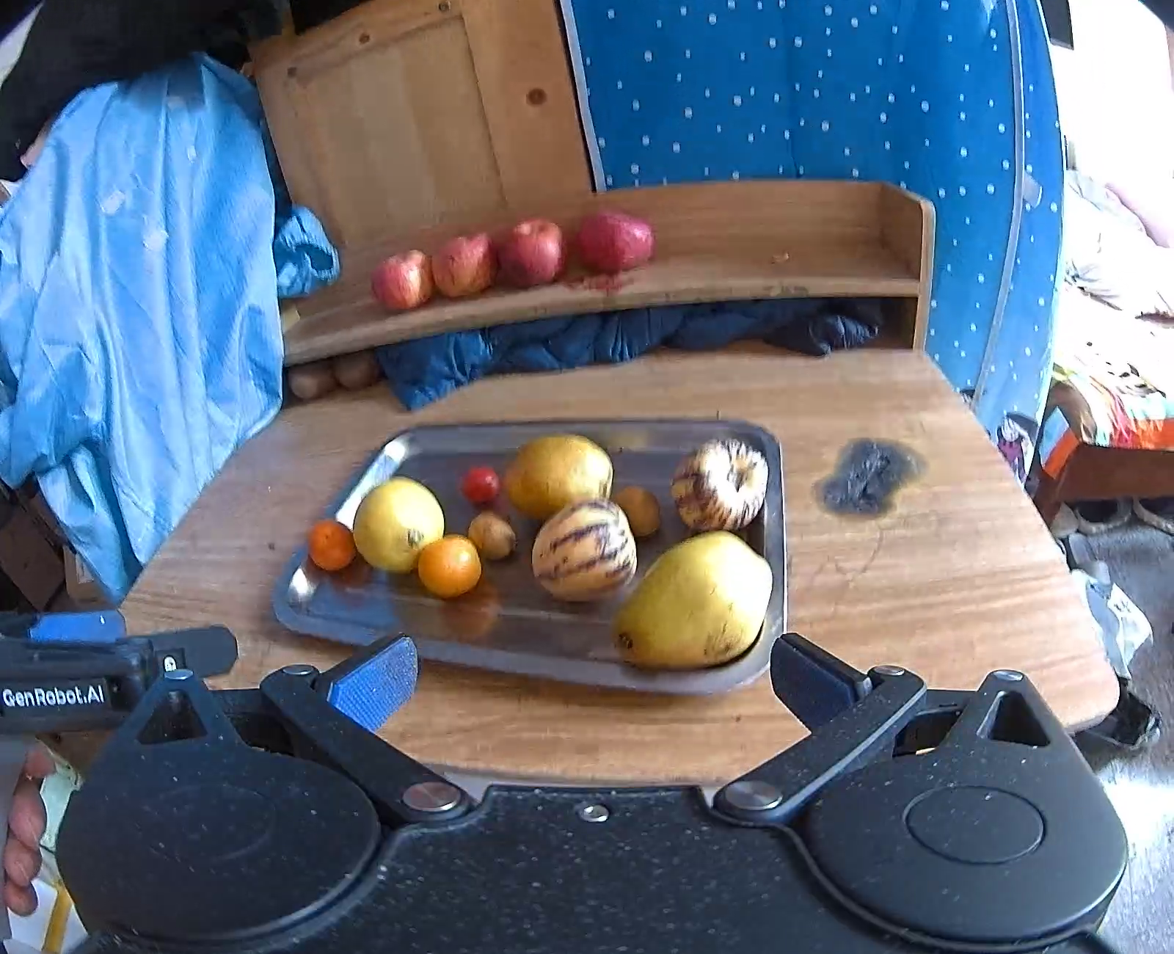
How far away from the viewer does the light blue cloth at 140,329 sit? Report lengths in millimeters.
I'd estimate 370 mm.
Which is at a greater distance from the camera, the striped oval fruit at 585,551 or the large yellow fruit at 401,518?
It would be the large yellow fruit.
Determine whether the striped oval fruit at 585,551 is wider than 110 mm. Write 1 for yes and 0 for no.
0
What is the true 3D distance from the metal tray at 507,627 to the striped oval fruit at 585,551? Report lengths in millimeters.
Estimated: 66 mm.
